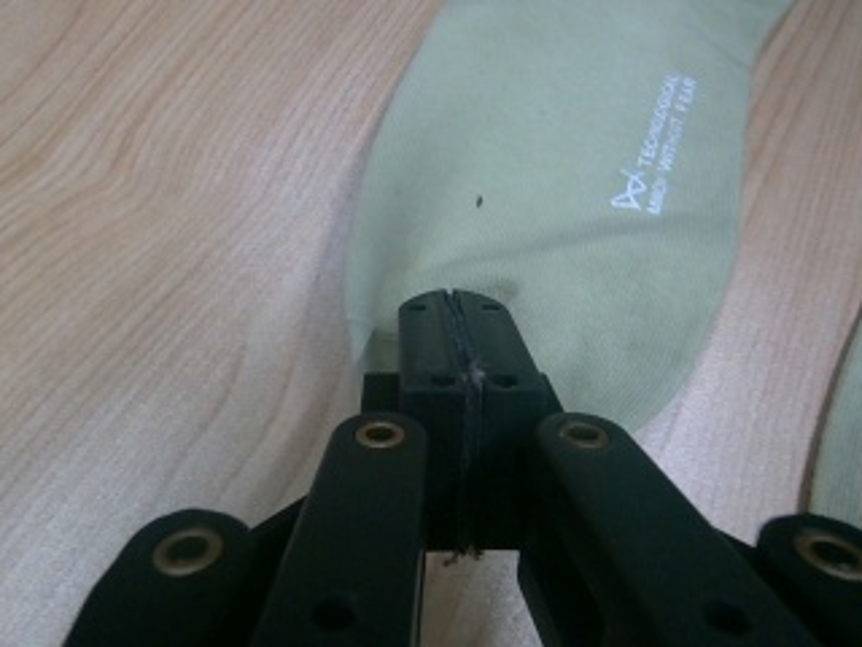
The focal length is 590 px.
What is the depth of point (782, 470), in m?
0.109
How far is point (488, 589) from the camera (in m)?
0.099
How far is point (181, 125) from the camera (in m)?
0.133
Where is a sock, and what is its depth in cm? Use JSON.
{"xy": [553, 181], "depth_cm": 12.7}
